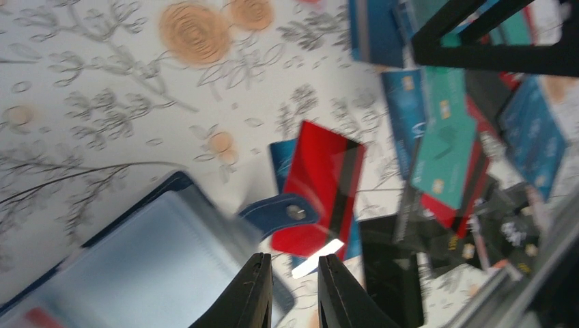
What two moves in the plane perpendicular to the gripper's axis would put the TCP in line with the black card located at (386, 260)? 2.6 in to the right / 3.2 in down.
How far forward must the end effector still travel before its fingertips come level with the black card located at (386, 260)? 3.6 in.
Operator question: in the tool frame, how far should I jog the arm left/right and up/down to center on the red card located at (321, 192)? 0.7 in to the right / 1.1 in down.
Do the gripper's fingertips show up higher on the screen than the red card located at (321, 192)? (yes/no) No.
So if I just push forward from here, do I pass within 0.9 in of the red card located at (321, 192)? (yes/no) No.
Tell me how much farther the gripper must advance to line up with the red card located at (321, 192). 3.8 in.
